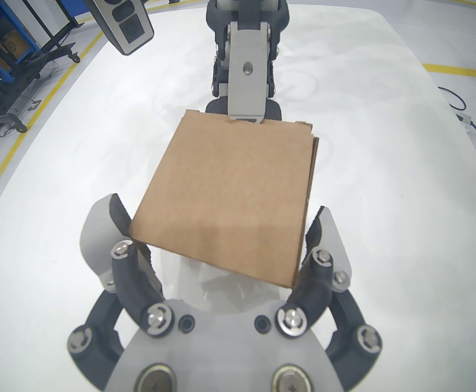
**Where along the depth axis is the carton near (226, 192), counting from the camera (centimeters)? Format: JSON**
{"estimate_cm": 9.8}

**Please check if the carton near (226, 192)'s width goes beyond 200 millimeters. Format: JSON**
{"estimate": false}

